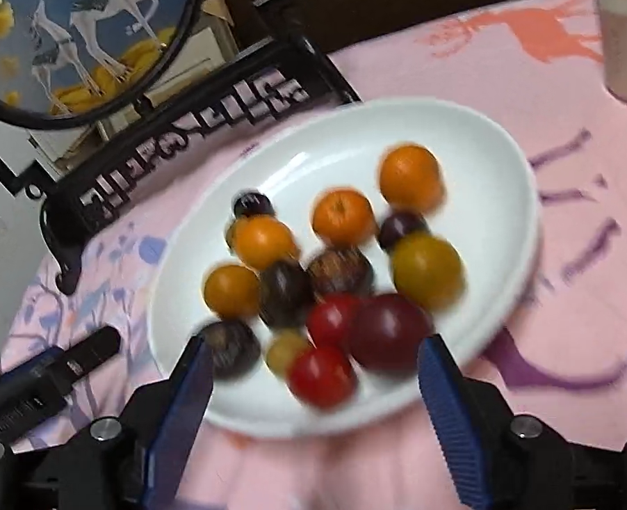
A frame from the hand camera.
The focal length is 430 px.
Q1. Identify whichever of pixel (256, 495) and pixel (106, 433) lies farther from the camera.
A1. Pixel (256, 495)

Q2. Looking at this photo, would you say pixel (115, 184) is nearer to the camera than pixel (10, 274)? (yes/no)
A2. Yes

Q3. Pixel (513, 65) is how far from the camera?
A3. 331 millimeters

Q4. How much extra depth does pixel (272, 497) have over pixel (200, 367)?
A4. 78 millimeters

Q5. Taking depth into account, what's the distance between pixel (256, 495) and pixel (115, 184)?
A5. 387 millimeters

